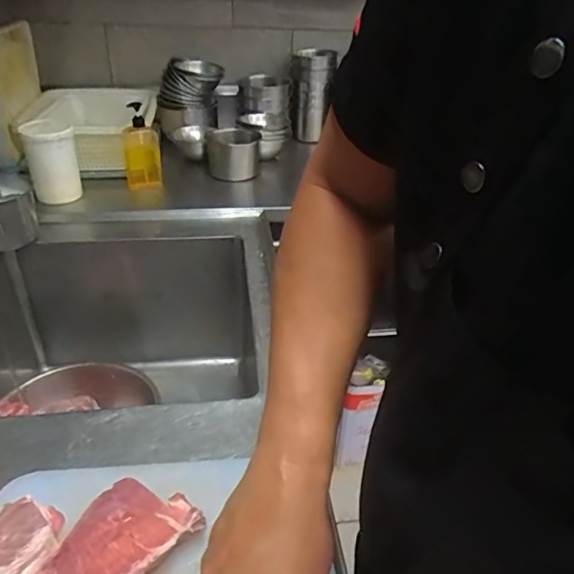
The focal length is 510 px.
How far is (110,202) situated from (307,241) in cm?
107.0

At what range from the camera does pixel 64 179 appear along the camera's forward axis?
46.58 inches

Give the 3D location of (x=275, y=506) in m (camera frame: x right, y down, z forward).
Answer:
(-0.008, 0.147, 0.340)

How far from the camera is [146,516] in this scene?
49.3 centimetres

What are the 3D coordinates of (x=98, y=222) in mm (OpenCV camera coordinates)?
(-442, -152, 1188)

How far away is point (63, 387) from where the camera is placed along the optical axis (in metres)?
1.049

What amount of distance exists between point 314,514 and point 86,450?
398 mm

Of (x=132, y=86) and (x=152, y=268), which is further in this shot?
(x=132, y=86)

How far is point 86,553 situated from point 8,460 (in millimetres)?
218

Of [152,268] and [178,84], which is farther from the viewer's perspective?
[178,84]

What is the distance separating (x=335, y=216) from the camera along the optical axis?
0.403m

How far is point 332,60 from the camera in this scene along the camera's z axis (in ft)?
5.229

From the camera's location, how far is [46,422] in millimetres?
667

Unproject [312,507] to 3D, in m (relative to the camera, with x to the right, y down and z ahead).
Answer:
(0.017, 0.149, 0.343)

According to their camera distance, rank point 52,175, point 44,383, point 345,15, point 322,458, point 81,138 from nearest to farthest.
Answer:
point 322,458
point 44,383
point 52,175
point 81,138
point 345,15

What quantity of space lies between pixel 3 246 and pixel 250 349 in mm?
613

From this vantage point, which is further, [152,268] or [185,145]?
[185,145]

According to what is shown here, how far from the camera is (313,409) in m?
0.365

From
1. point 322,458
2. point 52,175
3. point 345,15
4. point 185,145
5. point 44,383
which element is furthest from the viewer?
point 345,15

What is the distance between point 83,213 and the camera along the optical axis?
3.948 feet

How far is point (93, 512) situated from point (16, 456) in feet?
0.634

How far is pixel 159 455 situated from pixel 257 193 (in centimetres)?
97.2

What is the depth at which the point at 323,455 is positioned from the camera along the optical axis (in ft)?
1.169
